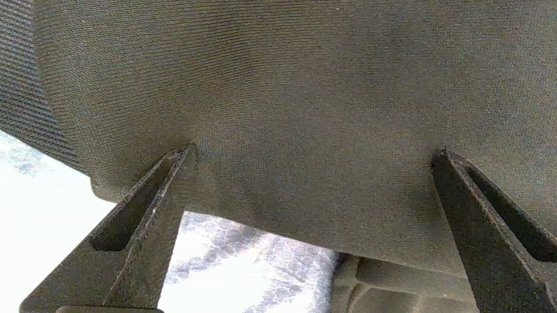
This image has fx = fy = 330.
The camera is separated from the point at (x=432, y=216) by 0.136 metres.
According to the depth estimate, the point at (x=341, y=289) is 0.192 metres from the camera.
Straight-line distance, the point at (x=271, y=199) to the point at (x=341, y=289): 0.089 metres.
